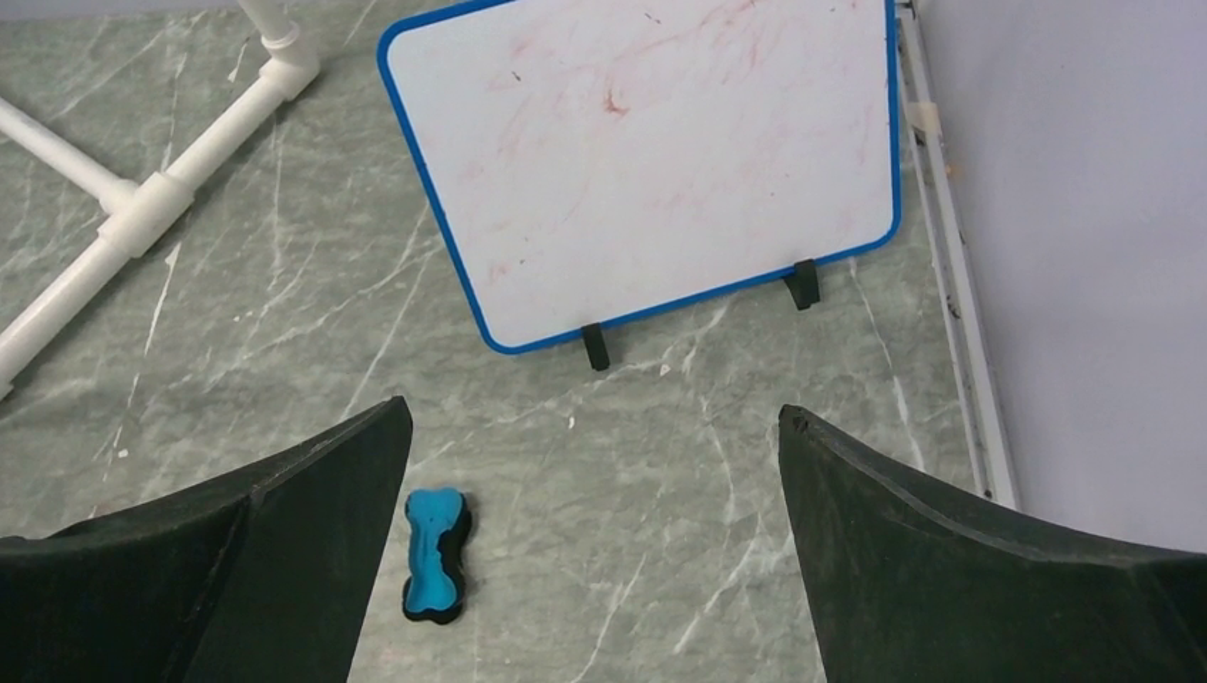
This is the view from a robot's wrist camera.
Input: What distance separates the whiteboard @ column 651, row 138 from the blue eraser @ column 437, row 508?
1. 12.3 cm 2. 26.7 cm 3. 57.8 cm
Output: 2. 26.7 cm
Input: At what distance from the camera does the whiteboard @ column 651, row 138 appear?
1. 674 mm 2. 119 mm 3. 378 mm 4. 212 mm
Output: 3. 378 mm
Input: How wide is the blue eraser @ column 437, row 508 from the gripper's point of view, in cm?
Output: 3.2 cm
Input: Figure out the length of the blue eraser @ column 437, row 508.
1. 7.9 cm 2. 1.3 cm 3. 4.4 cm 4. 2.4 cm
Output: 1. 7.9 cm
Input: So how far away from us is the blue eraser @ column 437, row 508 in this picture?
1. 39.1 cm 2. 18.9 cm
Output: 1. 39.1 cm
